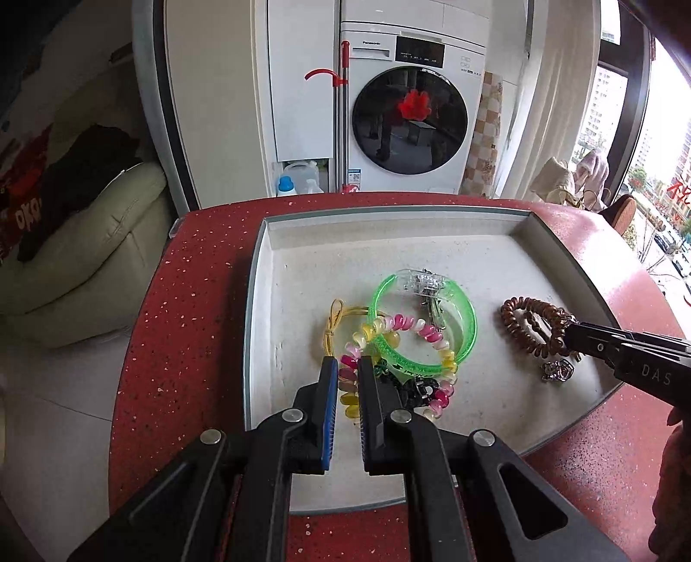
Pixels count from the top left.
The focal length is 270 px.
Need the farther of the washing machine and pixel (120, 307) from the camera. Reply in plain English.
The washing machine lies farther out.
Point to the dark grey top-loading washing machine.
I don't see any dark grey top-loading washing machine in this image.
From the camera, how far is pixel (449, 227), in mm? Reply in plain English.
The depth is 245 mm.
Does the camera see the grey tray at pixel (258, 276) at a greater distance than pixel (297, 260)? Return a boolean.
False
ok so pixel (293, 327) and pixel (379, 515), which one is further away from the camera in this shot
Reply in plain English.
It's pixel (293, 327).
